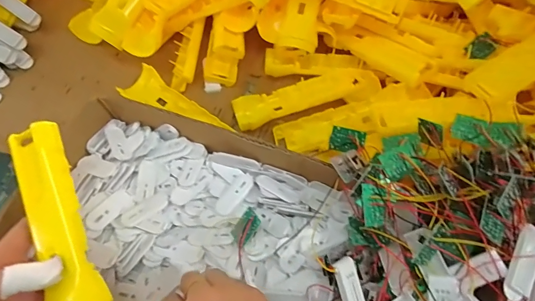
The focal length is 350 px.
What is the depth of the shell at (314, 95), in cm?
45.4
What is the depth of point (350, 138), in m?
0.357
